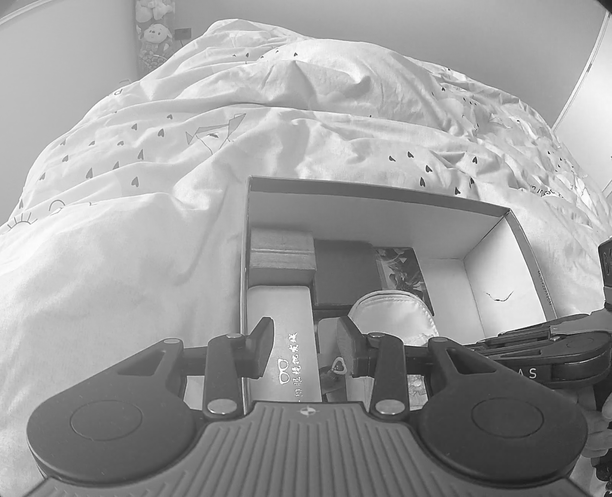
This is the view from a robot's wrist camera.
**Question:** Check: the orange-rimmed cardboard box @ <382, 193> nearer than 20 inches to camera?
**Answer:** yes

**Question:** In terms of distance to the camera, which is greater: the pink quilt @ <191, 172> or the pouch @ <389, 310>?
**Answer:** the pink quilt

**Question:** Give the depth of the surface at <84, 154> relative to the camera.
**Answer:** 11.0 inches

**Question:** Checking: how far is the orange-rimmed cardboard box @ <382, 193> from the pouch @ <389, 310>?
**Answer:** 4.0 inches

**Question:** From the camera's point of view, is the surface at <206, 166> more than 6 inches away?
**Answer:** yes

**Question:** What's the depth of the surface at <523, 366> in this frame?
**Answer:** 4.2 inches

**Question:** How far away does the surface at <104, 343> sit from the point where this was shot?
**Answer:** 5.8 inches

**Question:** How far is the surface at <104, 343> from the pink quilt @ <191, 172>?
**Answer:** 9.0 inches

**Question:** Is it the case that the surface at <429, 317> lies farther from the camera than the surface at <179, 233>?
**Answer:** no

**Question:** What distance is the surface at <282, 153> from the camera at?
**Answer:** 14.4 inches

